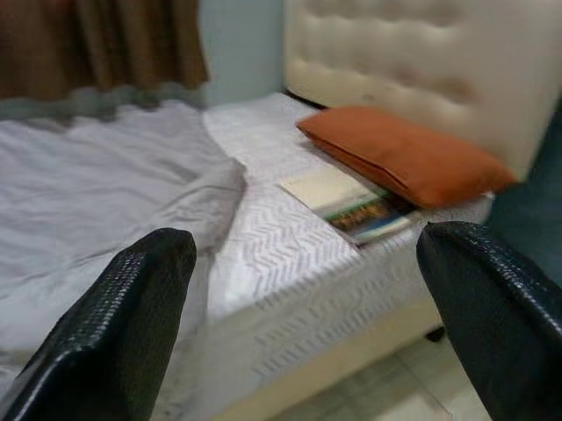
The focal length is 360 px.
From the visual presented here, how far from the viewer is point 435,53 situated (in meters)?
0.82

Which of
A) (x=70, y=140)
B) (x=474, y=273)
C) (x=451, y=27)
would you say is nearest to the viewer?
(x=474, y=273)

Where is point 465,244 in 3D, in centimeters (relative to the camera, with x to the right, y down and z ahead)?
(4.1, 0.8, 7.9)

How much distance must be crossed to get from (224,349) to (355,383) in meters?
0.48

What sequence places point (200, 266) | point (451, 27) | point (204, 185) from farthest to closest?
point (451, 27)
point (204, 185)
point (200, 266)

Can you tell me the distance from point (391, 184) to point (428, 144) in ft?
0.38

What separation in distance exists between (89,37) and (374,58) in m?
0.80

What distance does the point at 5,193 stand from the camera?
767 mm

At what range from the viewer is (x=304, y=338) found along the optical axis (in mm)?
626

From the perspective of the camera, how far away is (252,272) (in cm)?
57.2

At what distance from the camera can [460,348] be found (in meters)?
0.08

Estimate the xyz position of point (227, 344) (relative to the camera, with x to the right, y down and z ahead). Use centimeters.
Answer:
(-8.5, 20.5, 54.3)

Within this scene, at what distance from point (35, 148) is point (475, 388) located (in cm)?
111.9

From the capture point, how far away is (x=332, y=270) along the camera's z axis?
60.5 centimetres

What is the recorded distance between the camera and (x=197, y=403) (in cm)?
54.9

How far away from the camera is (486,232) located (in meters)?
0.08

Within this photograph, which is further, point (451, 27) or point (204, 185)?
point (451, 27)

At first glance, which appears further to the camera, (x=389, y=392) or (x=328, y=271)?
(x=389, y=392)

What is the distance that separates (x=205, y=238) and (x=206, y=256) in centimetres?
2.9

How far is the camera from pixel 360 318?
2.253 ft

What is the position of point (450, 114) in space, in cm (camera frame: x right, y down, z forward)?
(39.3, -22.7, 83.1)

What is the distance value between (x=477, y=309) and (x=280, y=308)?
20.49 inches

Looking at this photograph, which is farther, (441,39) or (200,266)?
(441,39)
